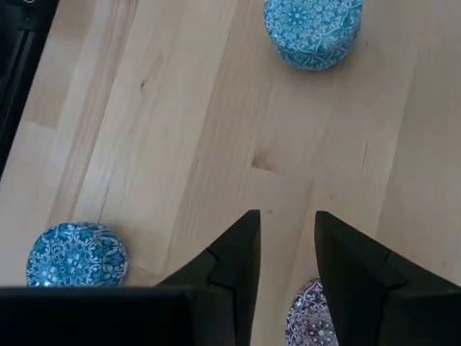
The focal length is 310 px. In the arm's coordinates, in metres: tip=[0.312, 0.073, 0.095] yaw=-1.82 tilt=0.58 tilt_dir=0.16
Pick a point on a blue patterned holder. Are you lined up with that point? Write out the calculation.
Blue patterned holder: at (78, 253)
Spot straight below the gripper: (316, 225)
Error right in the picture: about -0.152 m
Error up in the picture: about -0.019 m
Picture right, in the arm's axes = (cos(yaw), sin(yaw)) = (cos(-1.82), sin(-1.82)) = (-0.247, -0.969)
Picture up, in the arm's axes = (-sin(yaw), cos(yaw)) = (0.969, -0.247)
Move = error right * picture right + error up * picture up = -0.152 * (-0.247, -0.969) + (-0.019) * (0.969, -0.247) = (0.019, 0.152) m
Target = tip + move = (0.312, 0.073) + (0.019, 0.152) = (0.331, 0.225) m
Length of the move = sqrt(0.019^2 + 0.152^2) = 0.153 m
Lined up (within 0.02 m)? 0.153 >= 0.02, so no
